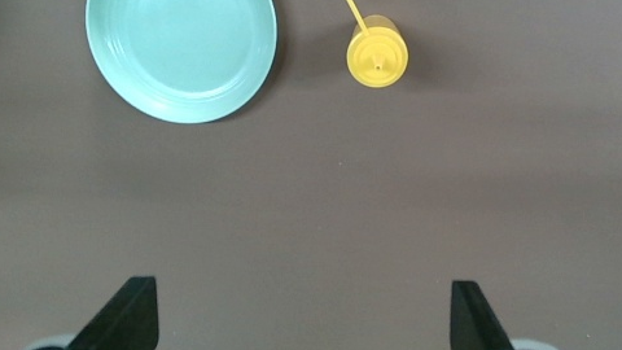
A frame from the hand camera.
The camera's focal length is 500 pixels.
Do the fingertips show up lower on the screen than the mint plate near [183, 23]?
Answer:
yes
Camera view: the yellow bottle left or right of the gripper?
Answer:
right
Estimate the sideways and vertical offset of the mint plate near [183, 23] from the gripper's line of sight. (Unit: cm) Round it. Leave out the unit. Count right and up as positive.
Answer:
-15, 11
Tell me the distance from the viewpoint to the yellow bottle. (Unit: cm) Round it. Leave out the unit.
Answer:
38
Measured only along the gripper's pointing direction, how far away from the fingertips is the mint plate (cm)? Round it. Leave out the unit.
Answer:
38
